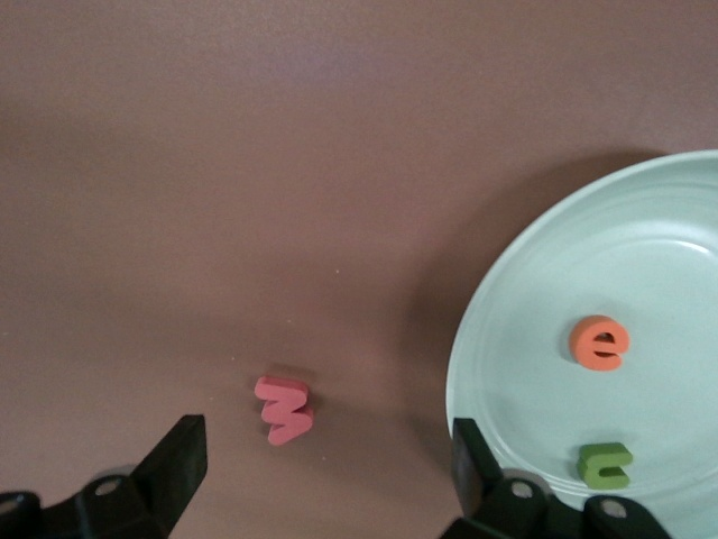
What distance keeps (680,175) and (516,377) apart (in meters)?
0.11

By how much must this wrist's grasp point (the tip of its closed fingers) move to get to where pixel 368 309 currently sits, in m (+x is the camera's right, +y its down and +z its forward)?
(0.014, -0.042, 0.044)

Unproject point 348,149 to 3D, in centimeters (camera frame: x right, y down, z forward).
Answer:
(-0.6, -5.2, 18.8)

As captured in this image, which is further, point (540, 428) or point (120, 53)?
point (540, 428)

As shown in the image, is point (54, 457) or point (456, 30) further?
point (54, 457)

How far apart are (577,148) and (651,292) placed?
7.7 cm

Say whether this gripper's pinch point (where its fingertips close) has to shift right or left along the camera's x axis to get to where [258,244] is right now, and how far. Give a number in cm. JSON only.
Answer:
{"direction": "left", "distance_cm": 3.6}

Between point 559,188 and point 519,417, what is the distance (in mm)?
114

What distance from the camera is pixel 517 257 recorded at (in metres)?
0.18

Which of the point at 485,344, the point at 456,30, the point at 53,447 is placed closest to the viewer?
the point at 456,30

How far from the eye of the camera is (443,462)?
0.761 ft

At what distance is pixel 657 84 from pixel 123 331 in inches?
10.45

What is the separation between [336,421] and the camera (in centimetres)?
22.4

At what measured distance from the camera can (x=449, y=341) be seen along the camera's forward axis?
213mm

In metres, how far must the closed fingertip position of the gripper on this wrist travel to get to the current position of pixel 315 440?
0.07

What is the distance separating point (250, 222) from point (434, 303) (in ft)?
0.31

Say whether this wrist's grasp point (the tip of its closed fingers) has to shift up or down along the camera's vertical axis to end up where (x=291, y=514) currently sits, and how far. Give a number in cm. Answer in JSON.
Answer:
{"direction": "down", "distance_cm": 7.6}

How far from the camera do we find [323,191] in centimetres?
19.3

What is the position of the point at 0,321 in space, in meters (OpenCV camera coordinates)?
(-0.174, 0.024, 0.207)

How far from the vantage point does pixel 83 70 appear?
7.00 inches

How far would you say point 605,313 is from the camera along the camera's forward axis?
8.04 inches

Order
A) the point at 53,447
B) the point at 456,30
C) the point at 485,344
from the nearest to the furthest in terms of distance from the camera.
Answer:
the point at 456,30, the point at 485,344, the point at 53,447

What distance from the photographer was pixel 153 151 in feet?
0.61

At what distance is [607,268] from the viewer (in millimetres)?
198

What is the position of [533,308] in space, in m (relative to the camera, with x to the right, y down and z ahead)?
(0.080, 0.017, 0.202)

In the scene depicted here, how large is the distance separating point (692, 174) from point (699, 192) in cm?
1.3
